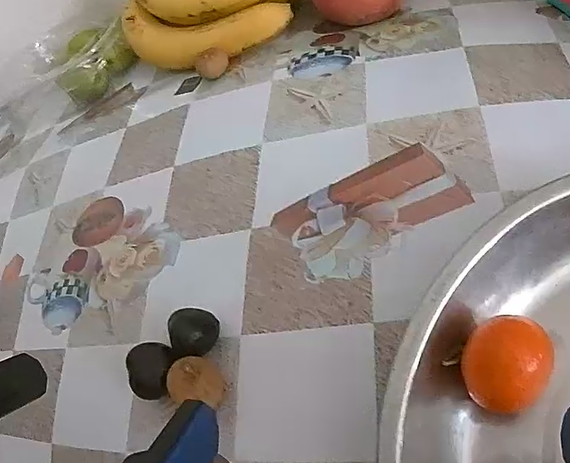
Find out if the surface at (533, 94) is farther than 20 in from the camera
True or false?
False.
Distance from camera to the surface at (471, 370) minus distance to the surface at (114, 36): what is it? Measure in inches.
Around -10 in.
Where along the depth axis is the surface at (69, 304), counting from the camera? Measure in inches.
Around 11 in.
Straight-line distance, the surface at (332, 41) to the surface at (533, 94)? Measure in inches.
Around 6 in.
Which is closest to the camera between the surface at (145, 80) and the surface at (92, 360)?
The surface at (92, 360).
